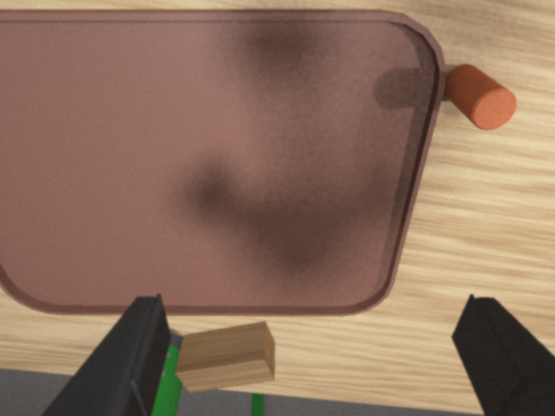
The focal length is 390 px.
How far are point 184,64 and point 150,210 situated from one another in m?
0.110

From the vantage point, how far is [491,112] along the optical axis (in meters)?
0.191

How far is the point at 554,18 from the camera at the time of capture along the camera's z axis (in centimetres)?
20.6

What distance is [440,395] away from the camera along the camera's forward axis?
16.96 inches

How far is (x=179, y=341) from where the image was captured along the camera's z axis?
0.358 meters

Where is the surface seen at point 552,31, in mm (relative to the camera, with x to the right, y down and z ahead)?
(149, -96, 210)

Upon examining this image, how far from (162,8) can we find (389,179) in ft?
0.565

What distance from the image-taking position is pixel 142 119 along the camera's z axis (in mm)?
236

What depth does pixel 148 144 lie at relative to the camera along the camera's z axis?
24.6 centimetres

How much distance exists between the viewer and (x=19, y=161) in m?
0.253

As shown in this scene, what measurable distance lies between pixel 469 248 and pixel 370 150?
125 mm

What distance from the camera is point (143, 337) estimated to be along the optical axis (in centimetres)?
8.5

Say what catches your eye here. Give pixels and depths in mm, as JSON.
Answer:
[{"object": "tray", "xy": [196, 155], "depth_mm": 251}, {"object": "cylinder", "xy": [479, 97], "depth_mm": 188}, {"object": "block", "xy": [226, 357], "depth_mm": 334}]

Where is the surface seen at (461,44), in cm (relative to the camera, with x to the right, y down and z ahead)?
(10.2, -9.1, 21.3)

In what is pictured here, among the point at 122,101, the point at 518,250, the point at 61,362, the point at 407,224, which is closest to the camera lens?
the point at 122,101

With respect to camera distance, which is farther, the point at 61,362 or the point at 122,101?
the point at 61,362

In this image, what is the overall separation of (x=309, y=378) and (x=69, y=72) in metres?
0.358
